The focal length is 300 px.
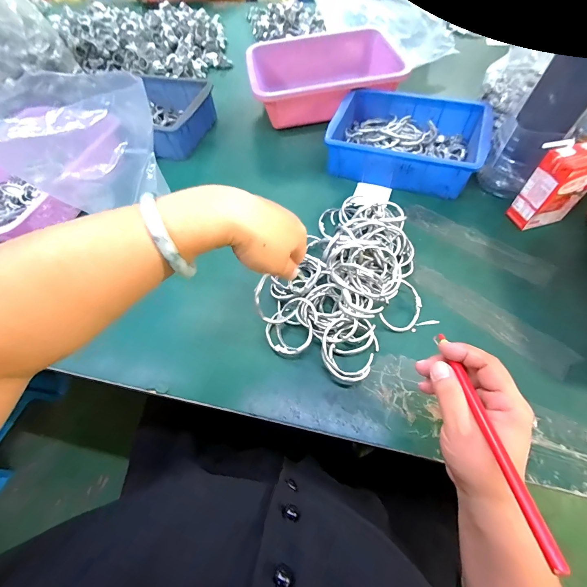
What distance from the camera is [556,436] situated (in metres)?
0.312

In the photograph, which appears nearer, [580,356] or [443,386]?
[443,386]

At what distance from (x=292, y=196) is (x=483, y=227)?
1.021 ft

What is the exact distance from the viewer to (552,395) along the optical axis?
332 mm

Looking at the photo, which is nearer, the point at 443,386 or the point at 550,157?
the point at 443,386

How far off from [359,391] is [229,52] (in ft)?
3.038

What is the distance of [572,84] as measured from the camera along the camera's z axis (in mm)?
389

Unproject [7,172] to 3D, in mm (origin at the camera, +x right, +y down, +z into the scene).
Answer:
(-504, -213, 528)

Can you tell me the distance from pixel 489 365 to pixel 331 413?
0.171 meters

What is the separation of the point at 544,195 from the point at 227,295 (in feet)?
1.475

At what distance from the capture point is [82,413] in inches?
41.95

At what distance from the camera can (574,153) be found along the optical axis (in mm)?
371

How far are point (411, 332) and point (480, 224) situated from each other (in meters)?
0.218

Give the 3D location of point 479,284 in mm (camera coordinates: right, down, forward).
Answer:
(256, -12, 412)

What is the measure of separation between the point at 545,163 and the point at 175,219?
45.9cm

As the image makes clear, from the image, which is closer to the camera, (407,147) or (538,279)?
(538,279)

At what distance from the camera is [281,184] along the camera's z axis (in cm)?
55.2

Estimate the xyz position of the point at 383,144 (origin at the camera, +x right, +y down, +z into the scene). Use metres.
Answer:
(0.148, -0.245, 0.491)

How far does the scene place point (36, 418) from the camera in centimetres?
97.9

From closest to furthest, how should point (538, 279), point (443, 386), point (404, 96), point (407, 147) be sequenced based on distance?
point (443, 386) < point (538, 279) < point (407, 147) < point (404, 96)

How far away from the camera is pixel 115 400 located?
44.56 inches

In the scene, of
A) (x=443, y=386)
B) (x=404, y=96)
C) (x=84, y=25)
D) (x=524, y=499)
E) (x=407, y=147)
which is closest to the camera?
(x=524, y=499)

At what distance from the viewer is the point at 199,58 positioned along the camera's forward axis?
78.0 centimetres
